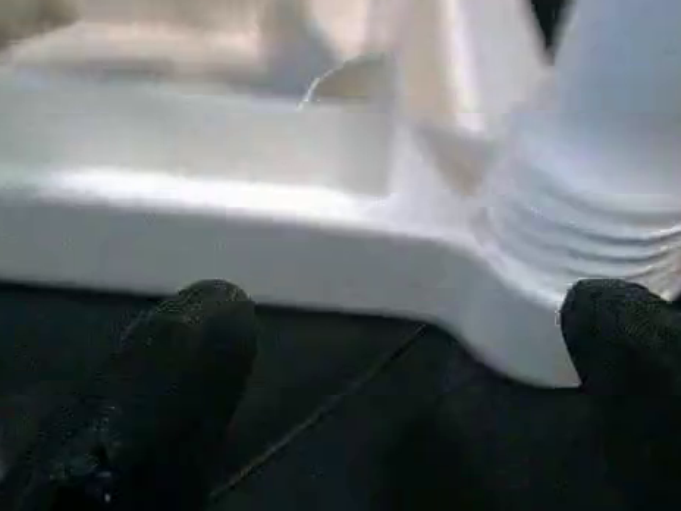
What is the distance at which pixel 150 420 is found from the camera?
70mm

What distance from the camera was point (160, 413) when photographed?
7.2cm

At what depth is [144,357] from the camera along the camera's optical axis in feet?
0.253

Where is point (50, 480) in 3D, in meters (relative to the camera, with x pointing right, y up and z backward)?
(-0.030, -0.023, -0.061)

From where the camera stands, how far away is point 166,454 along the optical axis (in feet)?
0.233

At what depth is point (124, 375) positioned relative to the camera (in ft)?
0.243

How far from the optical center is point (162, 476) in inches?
2.77

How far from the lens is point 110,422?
68 millimetres

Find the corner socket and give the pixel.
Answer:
(602, 245)

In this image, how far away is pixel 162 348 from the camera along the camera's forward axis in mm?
79
